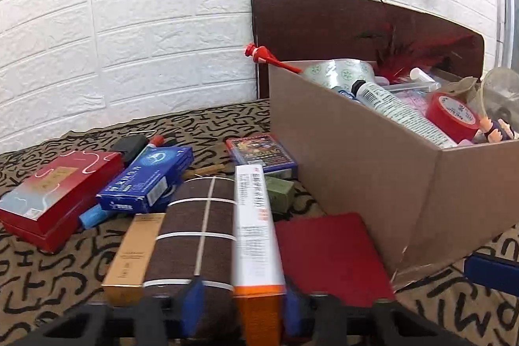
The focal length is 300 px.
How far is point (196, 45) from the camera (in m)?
0.504
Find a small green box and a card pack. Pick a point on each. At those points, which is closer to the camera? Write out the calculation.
Small green box: pixel (280, 192), depth ≈ 25.7 cm
Card pack: pixel (261, 151), depth ≈ 32.8 cm
Depths: 25.7 < 32.8
Closer to the camera: small green box
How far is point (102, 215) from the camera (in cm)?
26.1
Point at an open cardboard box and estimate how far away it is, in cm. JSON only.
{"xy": [371, 164], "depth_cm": 17.9}
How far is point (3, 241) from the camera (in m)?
0.238
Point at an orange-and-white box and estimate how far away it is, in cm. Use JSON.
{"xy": [257, 235], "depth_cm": 15.4}
